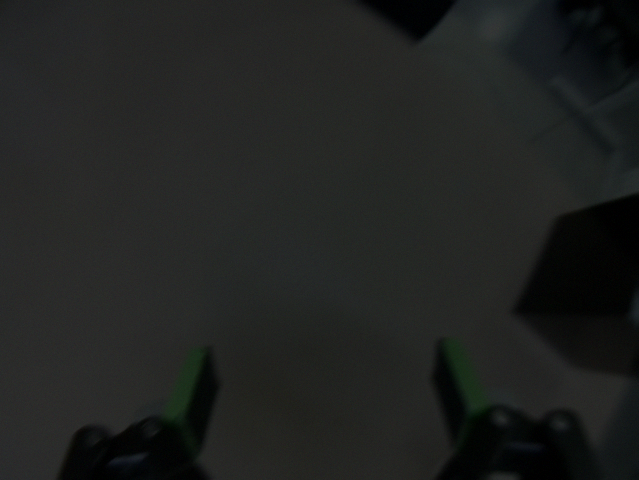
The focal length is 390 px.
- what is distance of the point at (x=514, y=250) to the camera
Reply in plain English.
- The camera is 32.6 centimetres from the point at (x=514, y=250).
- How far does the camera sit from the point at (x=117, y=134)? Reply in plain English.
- Roughly 28.0 centimetres from the viewpoint.
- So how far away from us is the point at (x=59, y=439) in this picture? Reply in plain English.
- It's about 24.1 centimetres away.
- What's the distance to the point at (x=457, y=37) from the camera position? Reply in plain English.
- Maybe 137.4 centimetres.
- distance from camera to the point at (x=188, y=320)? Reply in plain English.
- Looks like 27.4 centimetres.
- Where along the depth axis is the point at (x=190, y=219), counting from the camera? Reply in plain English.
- Depth: 28.3 centimetres.
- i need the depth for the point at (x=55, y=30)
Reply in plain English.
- The depth is 27.9 centimetres.
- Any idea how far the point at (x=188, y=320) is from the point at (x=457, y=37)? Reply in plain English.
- 155.7 centimetres or so.
